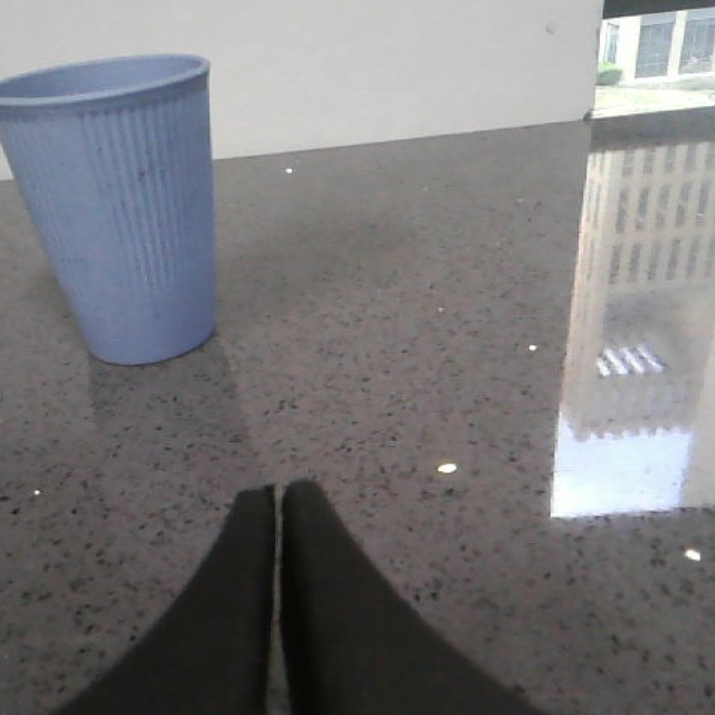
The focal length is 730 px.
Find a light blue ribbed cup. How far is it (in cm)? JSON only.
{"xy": [106, 147], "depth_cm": 24.0}
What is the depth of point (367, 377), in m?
0.270
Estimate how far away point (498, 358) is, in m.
0.273
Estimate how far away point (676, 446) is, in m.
0.221
